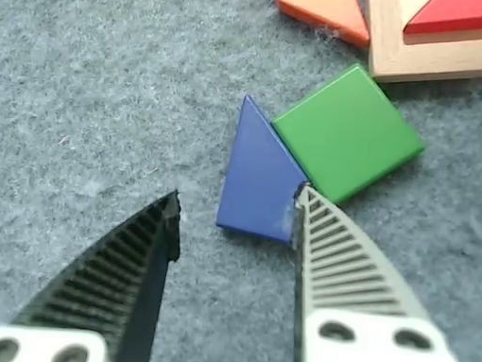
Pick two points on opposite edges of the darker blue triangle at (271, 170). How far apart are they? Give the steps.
True size ~ 2.6 cm
Endpoints: (229, 160), (307, 179)
Size in the image = sqrt((307 - 229)**2 + (179 - 160)**2) = 80 px
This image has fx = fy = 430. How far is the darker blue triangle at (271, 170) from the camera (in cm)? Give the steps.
Distance = focal length * true size / size in the image = 430 * 2.6 / 80 = 14.0 cm
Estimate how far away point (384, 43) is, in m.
0.140
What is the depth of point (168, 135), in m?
0.162
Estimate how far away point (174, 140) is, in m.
0.162
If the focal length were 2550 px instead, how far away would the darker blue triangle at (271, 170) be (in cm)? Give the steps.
Distance = focal length * true size / size in the image = 2550 * 2.6 / 80 = 82.9 cm
